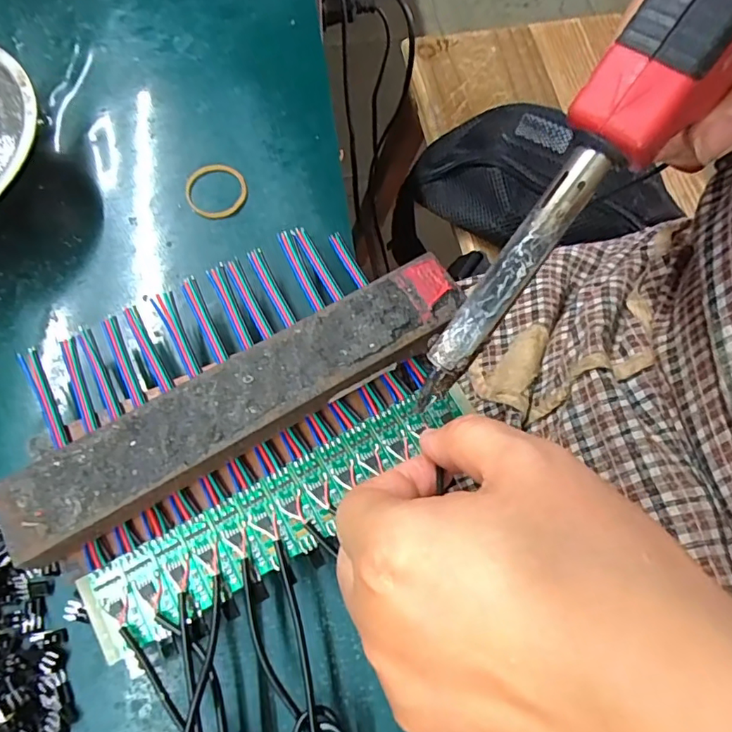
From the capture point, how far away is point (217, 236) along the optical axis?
264mm

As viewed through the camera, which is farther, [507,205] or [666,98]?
[507,205]

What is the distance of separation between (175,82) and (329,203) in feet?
0.412

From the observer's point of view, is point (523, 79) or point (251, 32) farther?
point (523, 79)

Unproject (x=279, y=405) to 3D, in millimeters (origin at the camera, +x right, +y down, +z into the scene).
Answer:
(-33, 15, 196)

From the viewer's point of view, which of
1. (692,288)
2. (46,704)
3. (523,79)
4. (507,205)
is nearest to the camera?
(46,704)

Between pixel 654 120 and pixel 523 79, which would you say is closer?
pixel 654 120

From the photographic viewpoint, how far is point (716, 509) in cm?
22.1

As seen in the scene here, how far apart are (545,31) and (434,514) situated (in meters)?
0.676

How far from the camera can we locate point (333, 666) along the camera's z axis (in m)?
0.198

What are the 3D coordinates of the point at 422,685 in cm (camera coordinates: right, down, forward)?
(1.4, 8.2, 13.3)

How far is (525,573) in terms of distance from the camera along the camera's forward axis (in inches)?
4.89

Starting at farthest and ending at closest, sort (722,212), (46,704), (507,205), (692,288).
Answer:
1. (507,205)
2. (692,288)
3. (722,212)
4. (46,704)

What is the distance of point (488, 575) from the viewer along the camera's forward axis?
12.6 centimetres

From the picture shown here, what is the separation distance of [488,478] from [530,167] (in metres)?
0.403

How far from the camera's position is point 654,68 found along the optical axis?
147 mm

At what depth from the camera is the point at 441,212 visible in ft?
1.724

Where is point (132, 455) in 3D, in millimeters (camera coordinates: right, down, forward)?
(-85, 33, 188)

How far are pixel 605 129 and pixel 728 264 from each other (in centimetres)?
8.9

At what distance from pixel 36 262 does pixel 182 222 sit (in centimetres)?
7.3

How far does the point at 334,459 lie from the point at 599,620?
0.377ft

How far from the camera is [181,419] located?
0.635 ft

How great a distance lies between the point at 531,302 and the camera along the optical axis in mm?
348
